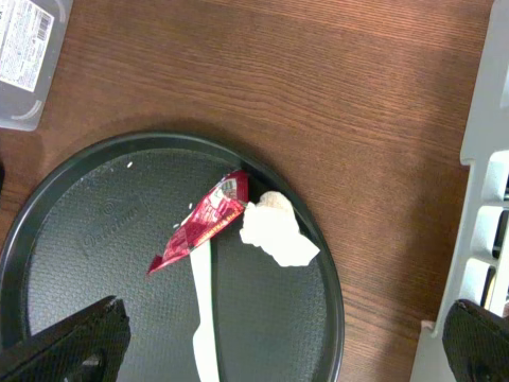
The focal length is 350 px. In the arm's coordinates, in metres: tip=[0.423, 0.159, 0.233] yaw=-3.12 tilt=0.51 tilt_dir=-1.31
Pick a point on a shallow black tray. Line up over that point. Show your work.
Shallow black tray: at (102, 211)
Where the gripper would land: (319, 243)
Offset right in the picture ≈ -0.232 m
Offset up in the picture ≈ 0.028 m
Picture right, in the arm's axes = (cos(yaw), sin(yaw)) = (cos(-3.12), sin(-3.12)) = (-1.000, -0.022)
Picture up, in the arm's axes = (-sin(yaw), cos(yaw)) = (0.022, -1.000)
Move = offset right × picture right + offset up × picture up = -0.232 × (-1.000, -0.022) + 0.028 × (0.022, -1.000) = (0.233, -0.023) m
Target = tip + move = (0.423, 0.159) + (0.233, -0.023) = (0.656, 0.136) m
Length of the move = √(0.233² + (-0.023)²) = 0.234 m
Lined up before moving (within 0.02 m)? 0.234 ≥ 0.02, so no
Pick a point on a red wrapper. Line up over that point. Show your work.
Red wrapper: at (220, 207)
Where the gripper would land: (319, 243)
Offset right in the picture ≈ -0.089 m
Offset up in the picture ≈ 0.033 m
Picture right, in the arm's axes = (cos(yaw), sin(yaw)) = (cos(-3.12), sin(-3.12)) = (-1.000, -0.022)
Picture up, in the arm's axes = (-sin(yaw), cos(yaw)) = (0.022, -1.000)
Move = offset right × picture right + offset up × picture up = -0.089 × (-1.000, -0.022) + 0.033 × (0.022, -1.000) = (0.090, -0.031) m
Target = tip + move = (0.423, 0.159) + (0.090, -0.031) = (0.513, 0.128) m
Length of the move = √(0.090² + (-0.031)²) = 0.095 m
Lined up before moving (within 0.02 m)? 0.095 ≥ 0.02, so no
